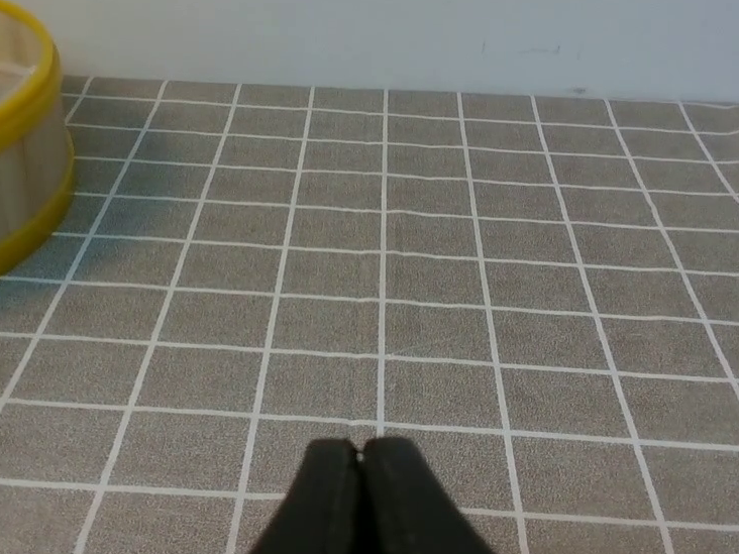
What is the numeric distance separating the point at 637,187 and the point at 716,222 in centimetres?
4.5

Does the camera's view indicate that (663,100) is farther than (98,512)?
Yes

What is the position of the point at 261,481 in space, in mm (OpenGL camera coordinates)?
(-36, -68, -303)

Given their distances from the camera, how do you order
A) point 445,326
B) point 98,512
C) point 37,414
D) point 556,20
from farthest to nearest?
point 556,20, point 445,326, point 37,414, point 98,512

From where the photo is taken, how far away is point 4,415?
0.33 metres

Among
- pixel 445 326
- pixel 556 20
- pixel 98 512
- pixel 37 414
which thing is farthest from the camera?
pixel 556 20

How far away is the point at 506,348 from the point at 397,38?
279 mm

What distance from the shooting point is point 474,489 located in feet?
1.00

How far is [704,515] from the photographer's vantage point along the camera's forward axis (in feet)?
0.97

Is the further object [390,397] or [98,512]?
[390,397]

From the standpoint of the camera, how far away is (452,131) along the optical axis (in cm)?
52.8

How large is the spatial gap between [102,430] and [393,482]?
0.797ft

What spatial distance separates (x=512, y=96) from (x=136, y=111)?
230mm

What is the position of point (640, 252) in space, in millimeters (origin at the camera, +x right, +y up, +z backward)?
(124, 11, -427)

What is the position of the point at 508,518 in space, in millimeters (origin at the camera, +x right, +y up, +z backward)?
(44, -77, -294)

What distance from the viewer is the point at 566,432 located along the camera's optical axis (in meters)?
0.33

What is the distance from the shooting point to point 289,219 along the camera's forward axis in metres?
0.44

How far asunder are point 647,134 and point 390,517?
0.47m

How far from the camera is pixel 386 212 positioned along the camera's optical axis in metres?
0.45

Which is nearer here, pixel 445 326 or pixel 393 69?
pixel 445 326

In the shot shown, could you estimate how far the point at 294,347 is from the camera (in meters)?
0.36

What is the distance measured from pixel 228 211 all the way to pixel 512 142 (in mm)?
170

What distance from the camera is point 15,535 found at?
0.925ft
